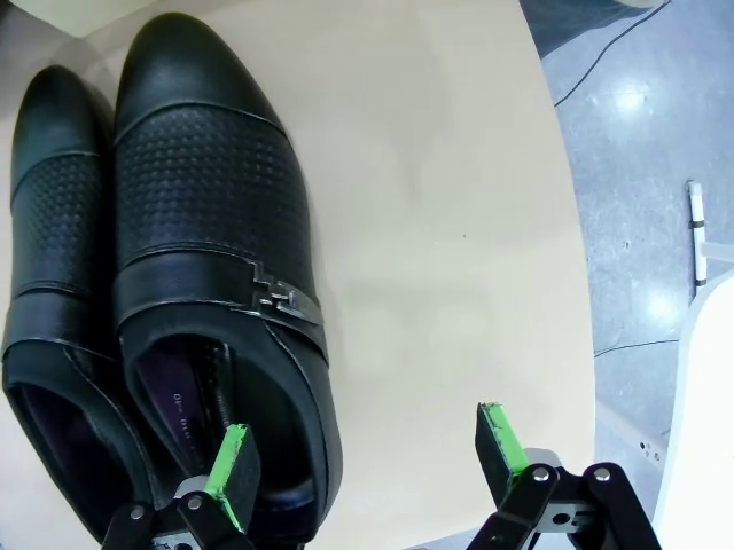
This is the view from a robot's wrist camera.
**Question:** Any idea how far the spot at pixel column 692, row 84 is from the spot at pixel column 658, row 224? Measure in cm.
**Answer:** About 61.6 centimeters apart.

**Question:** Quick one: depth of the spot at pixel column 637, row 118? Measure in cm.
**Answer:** Its depth is about 111.7 centimeters.

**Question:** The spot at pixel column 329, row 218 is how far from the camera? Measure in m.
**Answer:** I'd say 0.225 meters.

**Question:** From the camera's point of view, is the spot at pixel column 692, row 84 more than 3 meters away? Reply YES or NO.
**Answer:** NO.

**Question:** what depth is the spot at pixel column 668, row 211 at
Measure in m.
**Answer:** That's 1.184 meters.

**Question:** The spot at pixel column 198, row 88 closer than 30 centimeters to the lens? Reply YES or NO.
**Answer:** YES.

